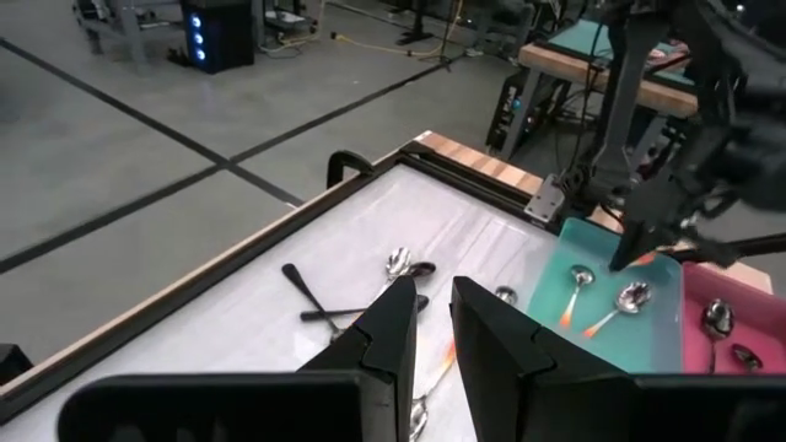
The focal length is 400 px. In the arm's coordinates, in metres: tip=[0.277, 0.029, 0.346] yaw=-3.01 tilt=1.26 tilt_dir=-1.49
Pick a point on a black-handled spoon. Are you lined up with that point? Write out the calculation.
Black-handled spoon: at (312, 314)
Going straight down, the gripper lands: below the picture
Offset right in the picture ≈ -0.063 m
Offset up in the picture ≈ 0.263 m
Picture right, in the arm's axes = (cos(yaw), sin(yaw)) = (cos(-3.01), sin(-3.01)) = (-0.991, -0.131)
Picture up, in the arm's axes = (-sin(yaw), cos(yaw)) = (0.131, -0.991)
Move = offset right × picture right + offset up × picture up = -0.063 × (-0.991, -0.131) + 0.263 × (0.131, -0.991) = (0.097, -0.252) m
New position = tip + move = (0.277, 0.029) + (0.097, -0.252) = (0.374, -0.223) m
Length of the move = √(0.097² + (-0.252)²) = 0.270 m
Lined up (within 0.02 m)? 0.270 ≥ 0.02, so no
